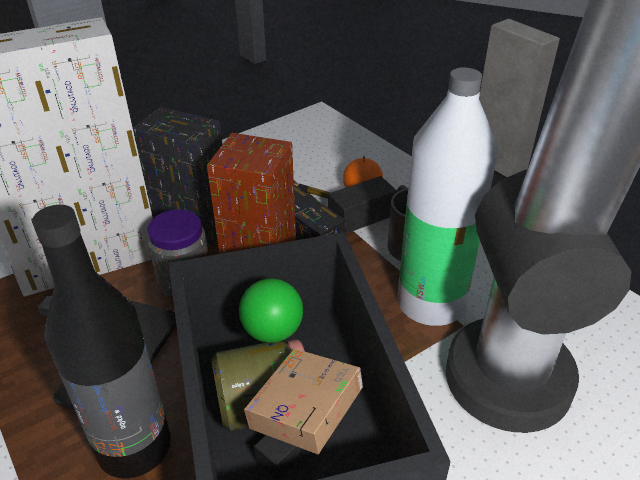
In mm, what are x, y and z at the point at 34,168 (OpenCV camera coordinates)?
(-326, -82, 729)

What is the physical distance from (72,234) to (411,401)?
31.3 centimetres

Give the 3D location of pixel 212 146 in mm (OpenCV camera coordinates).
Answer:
(-140, -122, 833)

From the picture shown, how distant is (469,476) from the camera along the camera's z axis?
63.5 cm

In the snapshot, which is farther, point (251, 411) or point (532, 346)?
point (532, 346)

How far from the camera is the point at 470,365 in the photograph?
2.284 feet

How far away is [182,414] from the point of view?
2.265ft

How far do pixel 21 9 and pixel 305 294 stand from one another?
10.245ft

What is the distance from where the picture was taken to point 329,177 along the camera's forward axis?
103.0 cm

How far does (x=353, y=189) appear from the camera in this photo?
3.031ft

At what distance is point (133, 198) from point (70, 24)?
0.711ft

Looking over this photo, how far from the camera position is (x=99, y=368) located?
52.6 centimetres

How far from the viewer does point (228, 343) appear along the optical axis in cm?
76.2

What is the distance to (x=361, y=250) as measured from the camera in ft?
2.93

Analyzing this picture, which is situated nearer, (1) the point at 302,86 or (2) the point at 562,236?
(2) the point at 562,236

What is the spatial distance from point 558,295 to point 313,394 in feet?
0.76

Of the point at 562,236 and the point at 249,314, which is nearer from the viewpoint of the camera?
the point at 562,236
